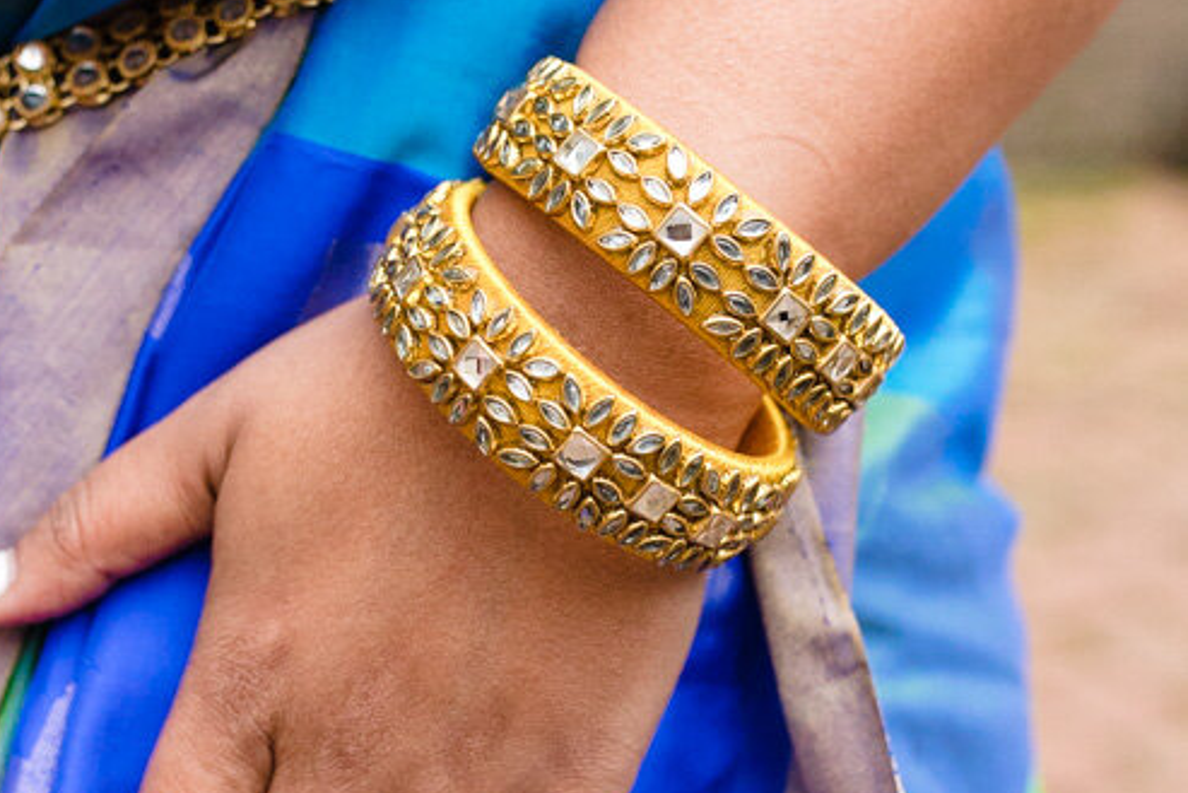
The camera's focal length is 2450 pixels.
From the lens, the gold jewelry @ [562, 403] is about 355 millimeters away.
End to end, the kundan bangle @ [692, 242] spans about 69 millimeters.
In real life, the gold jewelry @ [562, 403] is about 68 millimeters long.
